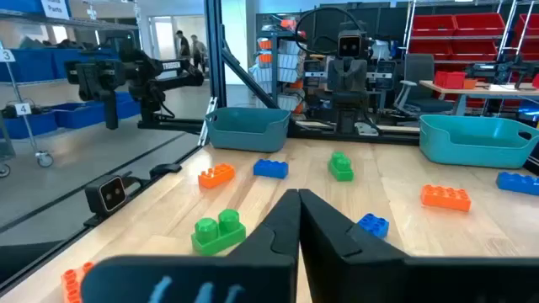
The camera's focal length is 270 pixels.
**In the camera image, with column numbers increasing leftward, does the green block at (214, 236) have a larger or smaller column number than the gripper?**
Larger

**Which gripper side, right or left, should face the green block at (214, 236) for a sideways push, as the camera sees it?**
Left

**If the camera fired its flash, would the green block at (214, 236) catch more of that light than the blue block at (270, 168)?**
Yes

**If this photo were converted to a disparity image with closer points shown lighter, which would be darker, the blue block at (270, 168) or the green block at (214, 236)?**
The blue block

